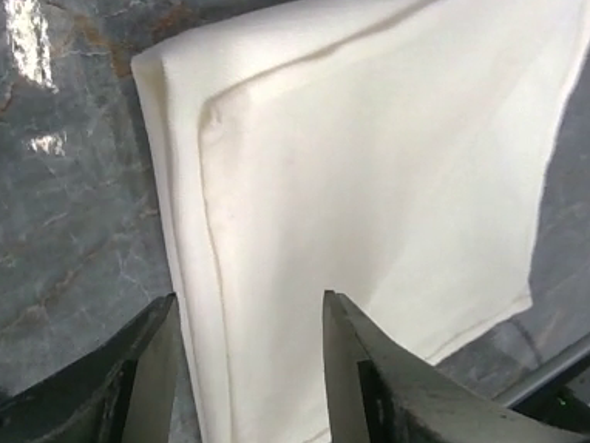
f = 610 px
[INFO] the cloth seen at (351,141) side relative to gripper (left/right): Right
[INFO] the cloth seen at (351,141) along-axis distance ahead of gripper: 11.0 centimetres
